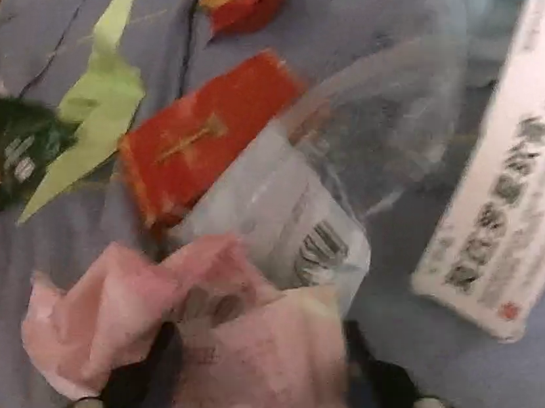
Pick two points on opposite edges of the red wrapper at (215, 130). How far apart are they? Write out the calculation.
Physical size ≈ 8.7 cm
Endpoints: (134, 192), (291, 74)
Apparent size = √((291 - 134)² + (192 - 74)²) = 196 px
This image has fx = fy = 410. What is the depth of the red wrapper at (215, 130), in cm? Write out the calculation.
Depth = focal length · physical size / apparent size = 410 · 8.7 / 196 = 18.2 cm
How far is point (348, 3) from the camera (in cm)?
21.1
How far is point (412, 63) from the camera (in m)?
0.138
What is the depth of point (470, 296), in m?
0.113
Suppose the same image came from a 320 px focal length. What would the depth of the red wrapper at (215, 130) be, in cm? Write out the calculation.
Depth = focal length · physical size / apparent size = 320 · 8.7 / 196 = 14.2 cm
